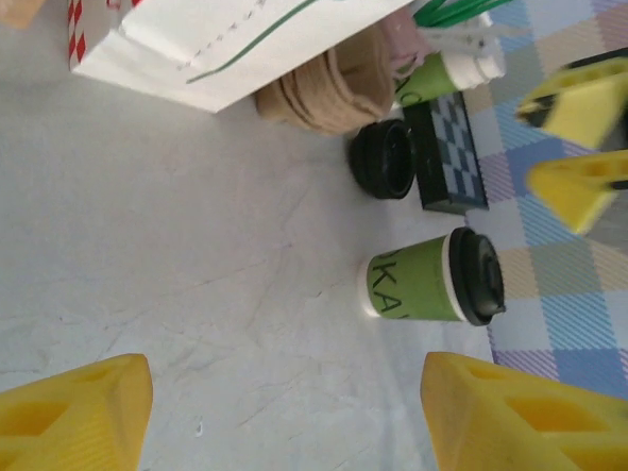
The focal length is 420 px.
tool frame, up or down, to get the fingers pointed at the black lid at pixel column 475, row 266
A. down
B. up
A
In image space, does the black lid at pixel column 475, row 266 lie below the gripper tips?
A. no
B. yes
A
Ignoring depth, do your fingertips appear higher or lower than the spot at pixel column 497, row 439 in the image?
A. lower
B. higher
B
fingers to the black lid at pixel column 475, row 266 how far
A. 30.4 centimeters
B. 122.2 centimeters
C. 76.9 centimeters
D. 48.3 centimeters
A
